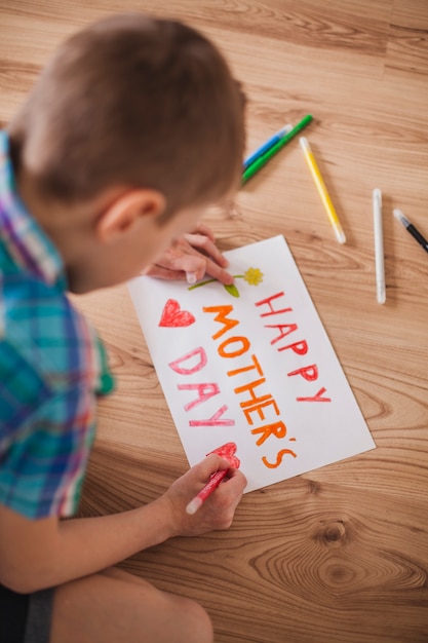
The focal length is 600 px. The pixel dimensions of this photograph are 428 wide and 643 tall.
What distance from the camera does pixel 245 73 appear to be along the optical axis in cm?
92

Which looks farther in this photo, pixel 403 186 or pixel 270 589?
pixel 403 186

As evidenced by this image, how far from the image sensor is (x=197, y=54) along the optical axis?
42 centimetres

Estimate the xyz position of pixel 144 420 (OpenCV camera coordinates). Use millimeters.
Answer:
(-85, 121, 737)

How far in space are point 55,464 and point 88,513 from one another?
27 cm

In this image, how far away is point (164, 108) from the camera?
0.41 m

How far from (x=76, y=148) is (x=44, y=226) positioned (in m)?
0.07

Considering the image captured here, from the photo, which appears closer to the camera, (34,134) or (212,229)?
(34,134)

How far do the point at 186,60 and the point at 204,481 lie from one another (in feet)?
1.48

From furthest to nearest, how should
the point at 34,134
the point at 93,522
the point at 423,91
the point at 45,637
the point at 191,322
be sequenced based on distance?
the point at 423,91 → the point at 191,322 → the point at 93,522 → the point at 45,637 → the point at 34,134

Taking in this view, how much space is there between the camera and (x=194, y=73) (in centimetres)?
42

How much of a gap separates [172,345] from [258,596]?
309 millimetres

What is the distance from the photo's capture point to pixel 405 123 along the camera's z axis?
3.00 ft

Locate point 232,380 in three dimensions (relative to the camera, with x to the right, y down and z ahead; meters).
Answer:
(0.02, 0.07, 0.75)

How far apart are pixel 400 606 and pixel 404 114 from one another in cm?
69

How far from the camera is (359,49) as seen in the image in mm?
957

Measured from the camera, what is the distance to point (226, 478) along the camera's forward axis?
0.70 m

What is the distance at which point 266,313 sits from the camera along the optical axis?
79cm

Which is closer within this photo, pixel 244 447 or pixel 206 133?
pixel 206 133

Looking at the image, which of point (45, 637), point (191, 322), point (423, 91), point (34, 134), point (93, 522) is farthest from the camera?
point (423, 91)

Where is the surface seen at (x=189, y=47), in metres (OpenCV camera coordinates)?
(-0.02, -0.19, 0.42)

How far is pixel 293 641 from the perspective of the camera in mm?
667

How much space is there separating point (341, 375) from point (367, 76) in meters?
0.49
